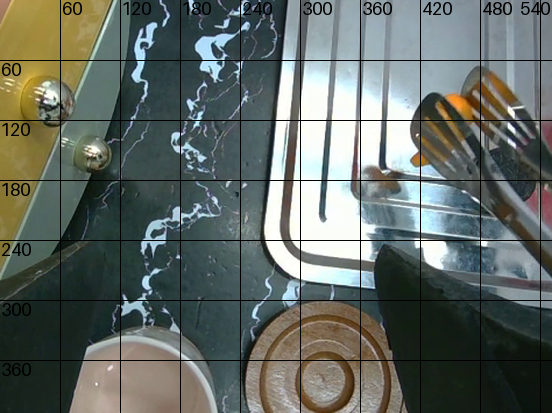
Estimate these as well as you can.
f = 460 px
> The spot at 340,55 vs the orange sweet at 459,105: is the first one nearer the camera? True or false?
False.
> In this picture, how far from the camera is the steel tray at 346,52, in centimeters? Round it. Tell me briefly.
37 cm or so.
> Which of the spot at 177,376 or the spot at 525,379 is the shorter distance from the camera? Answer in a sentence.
That would be the spot at 525,379.
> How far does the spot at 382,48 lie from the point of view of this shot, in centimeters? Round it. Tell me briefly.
37 cm from the camera.
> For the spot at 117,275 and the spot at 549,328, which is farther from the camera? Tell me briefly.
the spot at 117,275
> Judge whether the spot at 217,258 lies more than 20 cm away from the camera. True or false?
True.
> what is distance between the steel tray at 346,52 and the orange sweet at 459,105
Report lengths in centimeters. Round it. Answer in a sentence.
My estimate is 13 cm.
